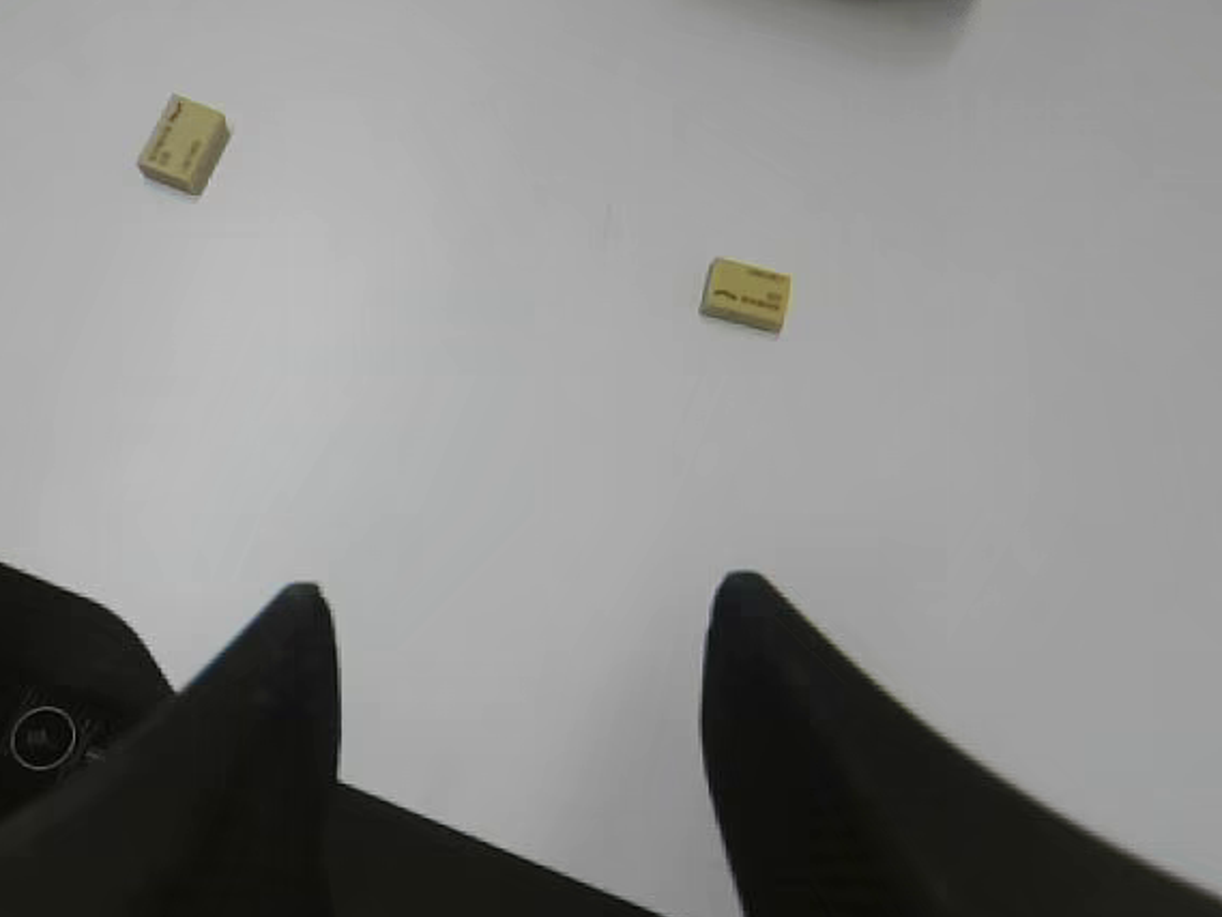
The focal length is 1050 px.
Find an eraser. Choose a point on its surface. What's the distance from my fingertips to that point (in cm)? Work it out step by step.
Where the fingertips would meet: pixel (529, 660), depth ≈ 12.1 cm
Eraser: pixel (179, 157), depth ≈ 39.9 cm
Ahead = object depth − fingertip depth = 39.9 − 12.1 = 27.8 cm
Right of the fingertips ≈ -13.4 cm
Down from the fingertips ≈ -13.1 cm
Total distance = √(ahead² + right² + down²) = √(27.8² + (-13.4)² + (-13.1)²) = 33.5 cm
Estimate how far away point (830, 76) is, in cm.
45.4
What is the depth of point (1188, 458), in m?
0.43
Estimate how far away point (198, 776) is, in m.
0.08
